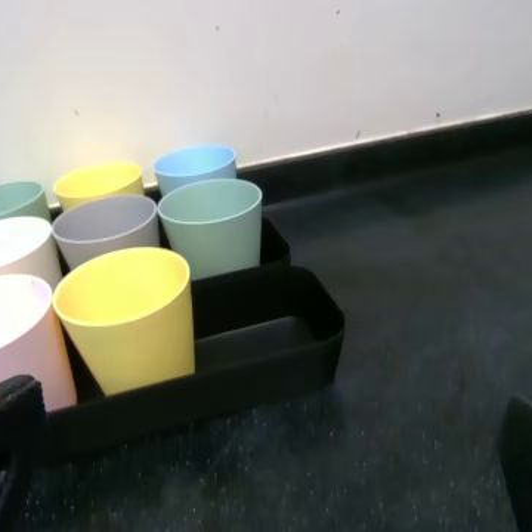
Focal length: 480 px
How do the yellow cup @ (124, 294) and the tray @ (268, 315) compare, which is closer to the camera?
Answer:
the yellow cup
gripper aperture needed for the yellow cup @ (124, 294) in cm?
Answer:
6.4 centimeters
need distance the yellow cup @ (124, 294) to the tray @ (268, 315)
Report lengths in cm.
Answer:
10.8 centimeters
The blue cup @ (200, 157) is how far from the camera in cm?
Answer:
43.8 centimeters
